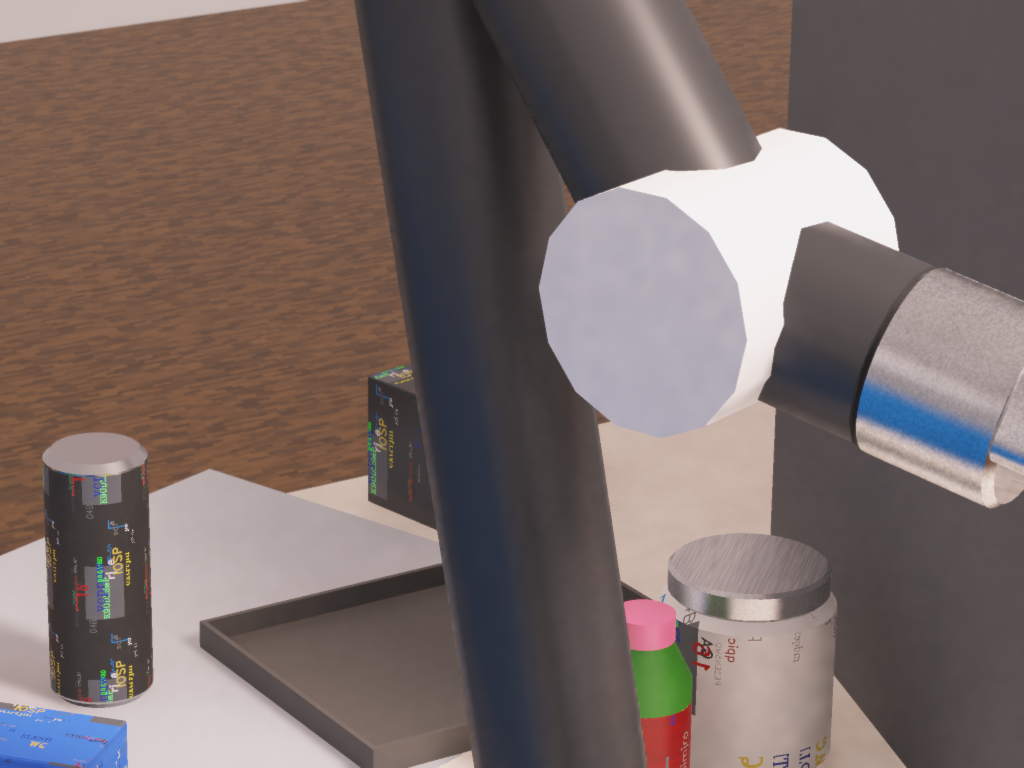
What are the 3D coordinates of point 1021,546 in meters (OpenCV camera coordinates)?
(0.228, 0.073, 1.554)

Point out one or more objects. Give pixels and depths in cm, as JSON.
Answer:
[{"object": "jar", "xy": [755, 649], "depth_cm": 167.0}]

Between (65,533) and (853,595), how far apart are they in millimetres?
404

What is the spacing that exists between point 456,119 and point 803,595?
478 mm

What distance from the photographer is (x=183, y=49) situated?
21.774 feet

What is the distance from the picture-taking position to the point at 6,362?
4.975 m

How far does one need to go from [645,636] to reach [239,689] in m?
0.273

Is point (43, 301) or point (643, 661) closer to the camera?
point (643, 661)

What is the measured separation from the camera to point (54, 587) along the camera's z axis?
176.0 centimetres

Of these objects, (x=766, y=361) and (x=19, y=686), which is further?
(x=19, y=686)

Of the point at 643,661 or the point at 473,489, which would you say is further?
the point at 643,661

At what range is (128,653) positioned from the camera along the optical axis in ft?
5.800

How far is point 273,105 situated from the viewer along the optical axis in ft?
20.580

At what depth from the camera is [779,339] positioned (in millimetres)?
1163

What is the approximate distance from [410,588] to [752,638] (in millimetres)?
297

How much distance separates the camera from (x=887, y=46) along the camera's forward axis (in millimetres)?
1677

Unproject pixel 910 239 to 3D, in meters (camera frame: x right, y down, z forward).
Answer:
(0.191, -0.069, 1.665)

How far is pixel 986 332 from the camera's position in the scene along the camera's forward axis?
3.737 feet
